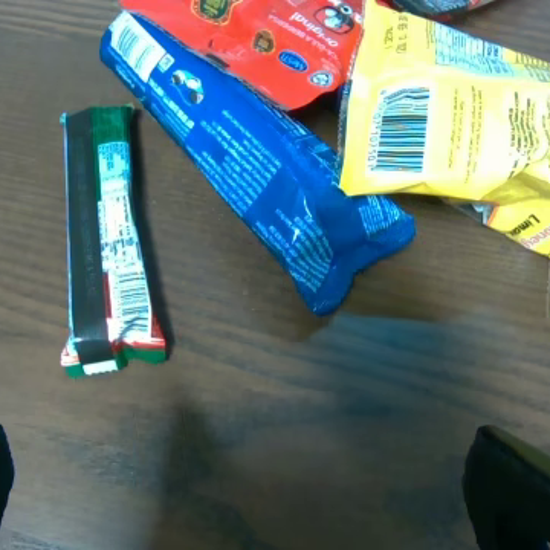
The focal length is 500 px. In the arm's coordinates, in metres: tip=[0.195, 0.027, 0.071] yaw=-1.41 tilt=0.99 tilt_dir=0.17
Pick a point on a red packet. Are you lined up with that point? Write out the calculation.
Red packet: at (246, 37)
Spot straight below the gripper: (231, 502)
Gap right in the picture ≈ 0.004 m
Gap up in the picture ≈ 0.182 m
Picture right, in the arm's axes = (cos(yaw), sin(yaw)) = (cos(-1.41), sin(-1.41)) = (0.160, -0.987)
Picture up, in the arm's axes = (-sin(yaw), cos(yaw)) = (0.987, 0.160)
Move = gap right × picture right + gap up × picture up = 0.004 × (0.160, -0.987) + 0.182 × (0.987, 0.160) = (0.180, 0.025) m
Goal = tip + move = (0.195, 0.027) + (0.180, 0.025) = (0.375, 0.052) m
Length of the move = √(0.180² + 0.025²) = 0.182 m
Lined up (within 0.02 m)? 0.182 ≥ 0.02, so no
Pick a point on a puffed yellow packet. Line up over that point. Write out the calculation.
Puffed yellow packet: at (506, 138)
Spot straight below the gripper: (231, 502)
Gap right in the picture ≈ 0.097 m
Gap up in the picture ≈ 0.114 m
Picture right, in the arm's axes = (cos(yaw), sin(yaw)) = (cos(-1.41), sin(-1.41)) = (0.160, -0.987)
Picture up, in the arm's axes = (-sin(yaw), cos(yaw)) = (0.987, 0.160)
Move = gap right × picture right + gap up × picture up = 0.097 × (0.160, -0.987) + 0.114 × (0.987, 0.160) = (0.128, -0.077) m
Goal = tip + move = (0.195, 0.027) + (0.128, -0.077) = (0.323, -0.050) m
Length of the move = √(0.128² + (-0.077)²) = 0.149 m
Lined up already (within 0.02 m)? 0.149 ≥ 0.02, so no
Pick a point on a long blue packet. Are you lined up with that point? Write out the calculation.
Long blue packet: at (262, 182)
Spot straight below the gripper: (231, 502)
Gap right in the picture ≈ 0.011 m
Gap up in the picture ≈ 0.112 m
Picture right, in the arm's axes = (cos(yaw), sin(yaw)) = (cos(-1.41), sin(-1.41)) = (0.160, -0.987)
Picture up, in the arm's axes = (-sin(yaw), cos(yaw)) = (0.987, 0.160)
Move = gap right × picture right + gap up × picture up = 0.011 × (0.160, -0.987) + 0.112 × (0.987, 0.160) = (0.112, 0.007) m
Goal = tip + move = (0.195, 0.027) + (0.112, 0.007) = (0.307, 0.034) m
Length of the move = √(0.112² + 0.007²) = 0.112 m
Lined up (within 0.02 m)? 0.112 ≥ 0.02, so no
